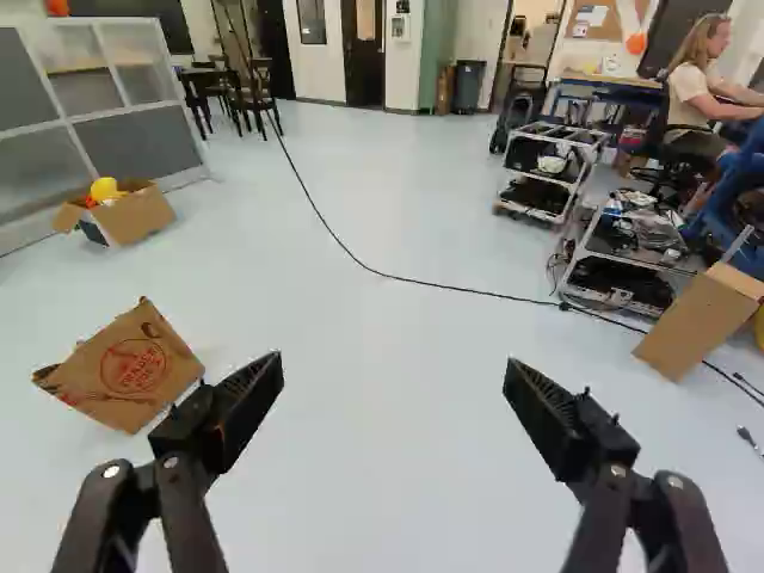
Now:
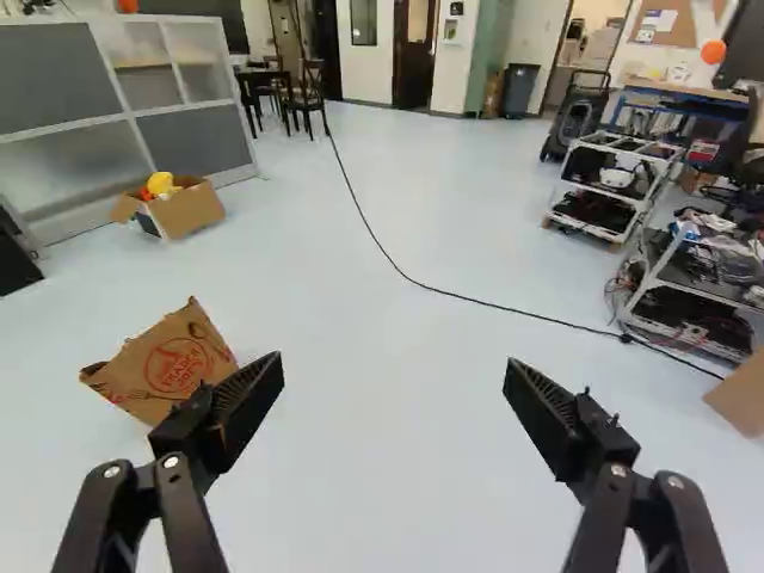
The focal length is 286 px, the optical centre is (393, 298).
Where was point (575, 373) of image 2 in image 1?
[522, 340]
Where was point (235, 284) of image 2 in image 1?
[192, 287]
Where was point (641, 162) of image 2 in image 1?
[572, 148]
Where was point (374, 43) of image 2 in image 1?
[324, 42]
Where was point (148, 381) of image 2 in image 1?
[104, 382]
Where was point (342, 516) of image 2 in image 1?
[311, 488]
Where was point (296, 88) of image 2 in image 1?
[245, 88]
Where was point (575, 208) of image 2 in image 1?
[520, 194]
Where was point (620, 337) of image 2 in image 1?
[559, 305]
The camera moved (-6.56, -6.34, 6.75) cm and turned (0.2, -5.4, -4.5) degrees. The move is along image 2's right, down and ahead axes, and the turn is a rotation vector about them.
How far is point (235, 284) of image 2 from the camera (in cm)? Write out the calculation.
In image 1: (192, 287)
Lens distortion: small
With the camera's turn undone = (192, 287) rotated by (-0.2, 5.4, 4.5) degrees = (231, 275)
Disparity in y = 275 - 284 = -9 px, too small to triangulate
Depth by eye ≈ 165.1 cm
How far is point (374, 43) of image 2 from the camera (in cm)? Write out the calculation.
In image 1: (324, 42)
Lens distortion: small
With the camera's turn undone = (324, 42) rotated by (-0.2, 5.4, 4.5) degrees = (372, 44)
Disparity in x = 372 - 374 = -2 px, too small to triangulate
Depth by eye ≈ 639.7 cm
